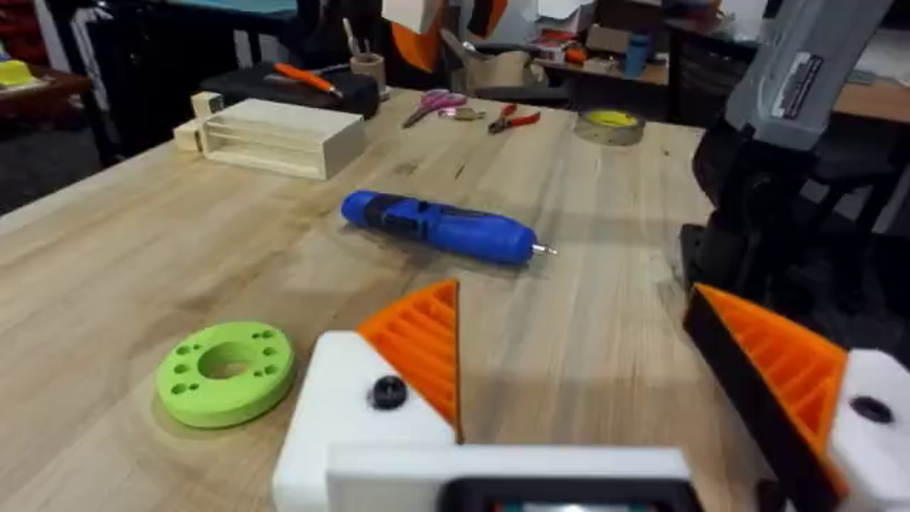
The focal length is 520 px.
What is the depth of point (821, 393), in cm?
15.0
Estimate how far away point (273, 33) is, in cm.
169.5
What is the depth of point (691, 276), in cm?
48.5
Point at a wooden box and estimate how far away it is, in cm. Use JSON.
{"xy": [292, 140], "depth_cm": 64.8}
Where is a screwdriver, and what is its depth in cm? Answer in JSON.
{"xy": [481, 235], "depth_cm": 48.6}
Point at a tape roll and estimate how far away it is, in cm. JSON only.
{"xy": [605, 127], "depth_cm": 79.6}
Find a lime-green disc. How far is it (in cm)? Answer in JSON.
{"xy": [225, 370], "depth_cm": 37.4}
